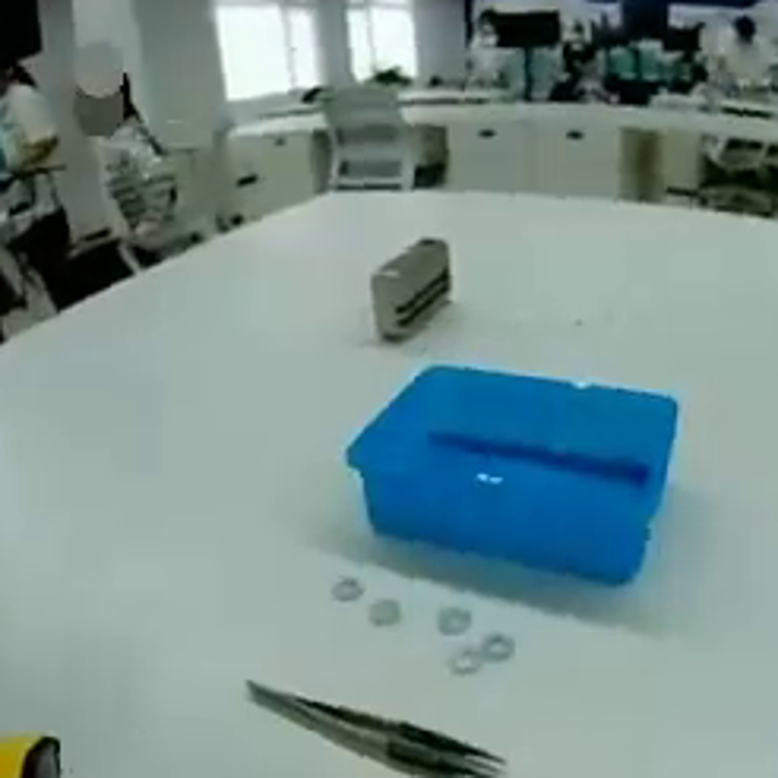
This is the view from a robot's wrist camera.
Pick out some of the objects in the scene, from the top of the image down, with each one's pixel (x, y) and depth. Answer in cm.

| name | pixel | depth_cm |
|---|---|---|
| black monitor | [529, 30] | 486.3 |
| gray mesh chair | [374, 147] | 298.1 |
| blue plastic box | [536, 472] | 41.5 |

